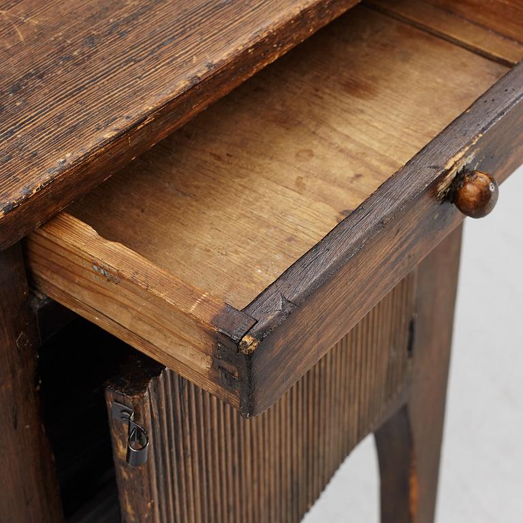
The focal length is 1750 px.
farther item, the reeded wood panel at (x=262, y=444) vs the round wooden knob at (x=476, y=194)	The reeded wood panel
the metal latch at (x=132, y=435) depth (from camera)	1085 millimeters
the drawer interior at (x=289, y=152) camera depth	1137 millimeters
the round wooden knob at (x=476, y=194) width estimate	28 millimeters
